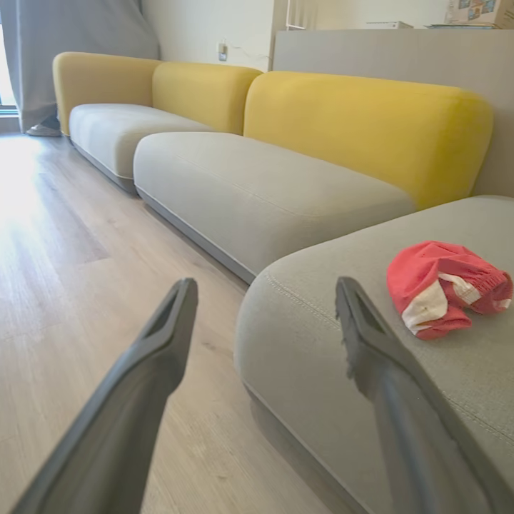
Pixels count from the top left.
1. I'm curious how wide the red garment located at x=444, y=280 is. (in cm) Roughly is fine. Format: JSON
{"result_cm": 13}
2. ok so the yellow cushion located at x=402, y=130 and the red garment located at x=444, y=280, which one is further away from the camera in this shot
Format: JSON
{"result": "yellow cushion"}
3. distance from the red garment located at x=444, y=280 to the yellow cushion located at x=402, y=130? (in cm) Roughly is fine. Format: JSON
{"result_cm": 87}
